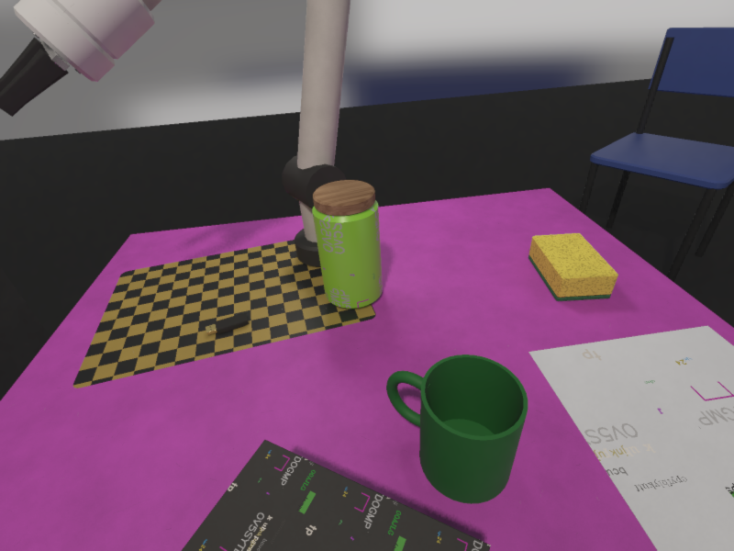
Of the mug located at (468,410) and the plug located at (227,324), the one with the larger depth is the plug.
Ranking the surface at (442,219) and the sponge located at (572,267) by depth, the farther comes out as the surface at (442,219).
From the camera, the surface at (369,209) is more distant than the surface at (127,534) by 0.139m.
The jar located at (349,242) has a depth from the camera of 0.444m.
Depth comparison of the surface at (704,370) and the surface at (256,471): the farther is the surface at (704,370).
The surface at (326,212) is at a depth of 0.431m.
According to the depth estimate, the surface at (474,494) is 0.295m from the camera.
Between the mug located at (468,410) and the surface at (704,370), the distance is 0.251m.
